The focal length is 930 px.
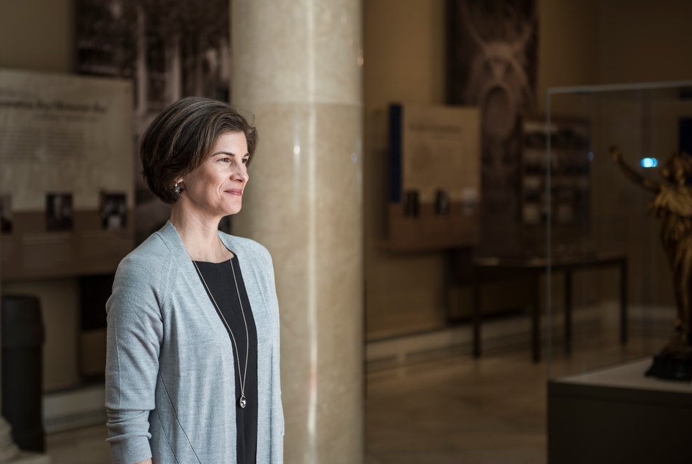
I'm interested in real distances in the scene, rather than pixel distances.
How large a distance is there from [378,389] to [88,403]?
2.83m

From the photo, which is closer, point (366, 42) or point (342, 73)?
point (342, 73)

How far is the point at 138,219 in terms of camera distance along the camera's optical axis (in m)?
8.26

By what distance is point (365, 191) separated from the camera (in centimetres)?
1021

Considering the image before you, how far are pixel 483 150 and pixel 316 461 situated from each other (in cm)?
731

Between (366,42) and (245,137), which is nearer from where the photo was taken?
(245,137)

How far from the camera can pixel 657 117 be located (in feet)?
18.4

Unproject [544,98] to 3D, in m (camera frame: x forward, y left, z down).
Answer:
(12.93, -2.76, -1.86)

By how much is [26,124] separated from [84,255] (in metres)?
1.18

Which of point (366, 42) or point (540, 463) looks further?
point (366, 42)

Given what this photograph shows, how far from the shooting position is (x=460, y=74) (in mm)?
11310

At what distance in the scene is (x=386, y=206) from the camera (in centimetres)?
1027

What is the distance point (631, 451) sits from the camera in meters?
5.42

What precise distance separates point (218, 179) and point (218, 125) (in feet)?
0.45

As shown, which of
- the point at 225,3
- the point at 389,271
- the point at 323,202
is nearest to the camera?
the point at 323,202

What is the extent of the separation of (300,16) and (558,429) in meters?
2.90

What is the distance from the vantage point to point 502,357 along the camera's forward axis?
11006 mm

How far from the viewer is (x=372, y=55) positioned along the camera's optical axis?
10226mm

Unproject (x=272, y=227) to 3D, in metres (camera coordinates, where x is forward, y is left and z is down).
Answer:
(4.90, 0.39, -0.02)

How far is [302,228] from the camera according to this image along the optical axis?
194 inches

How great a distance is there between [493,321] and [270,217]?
7403 millimetres

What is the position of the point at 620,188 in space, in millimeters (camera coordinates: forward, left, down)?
(5889, -1740, -276)

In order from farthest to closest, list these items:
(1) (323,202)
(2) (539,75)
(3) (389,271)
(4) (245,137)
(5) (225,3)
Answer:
(2) (539,75) > (3) (389,271) > (5) (225,3) > (1) (323,202) > (4) (245,137)
